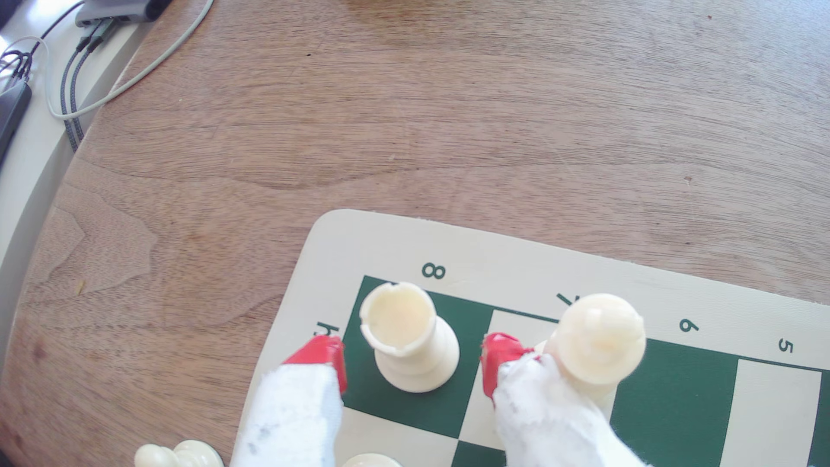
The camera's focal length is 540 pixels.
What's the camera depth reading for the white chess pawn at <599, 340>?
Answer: 8.0 centimetres from the camera.
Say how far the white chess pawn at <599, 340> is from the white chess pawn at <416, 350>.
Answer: Roughly 4.3 centimetres in a straight line.
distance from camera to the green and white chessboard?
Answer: Around 12.6 centimetres.
